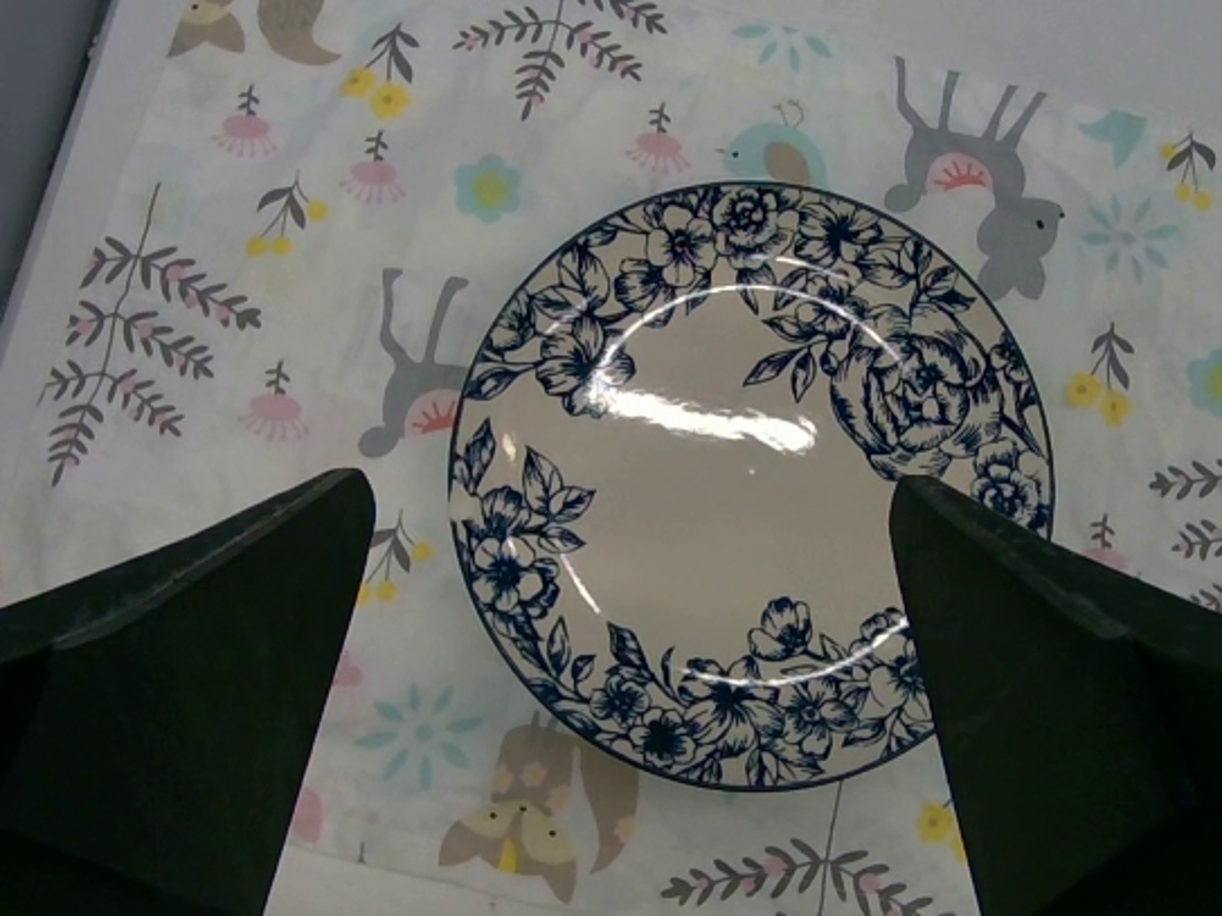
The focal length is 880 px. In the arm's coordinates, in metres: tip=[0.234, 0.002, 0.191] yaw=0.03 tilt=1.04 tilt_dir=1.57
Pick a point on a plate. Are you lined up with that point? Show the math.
Plate: at (755, 491)
Going straight down, the gripper lands at: (623, 513)
Gap right in the picture ~ 0.048 m
Gap up in the picture ~ 0.008 m
Picture right, in the arm's axes = (cos(yaw), sin(yaw)) = (cos(0.03), sin(0.03)) = (1.000, 0.030)
Picture up, in the arm's axes = (-sin(yaw), cos(yaw)) = (-0.030, 1.000)
Move = gap right * picture right + gap up * picture up = 0.048 * (1.000, 0.030) + 0.008 * (-0.030, 1.000) = (0.048, 0.009) m
Goal = tip + move = (0.234, 0.002) + (0.048, 0.009) = (0.282, 0.011) m
Length of the move = sqrt(0.048**2 + 0.009**2) = 0.049 m
Lined up (within 0.02 m)? 0.049 >= 0.02, so no
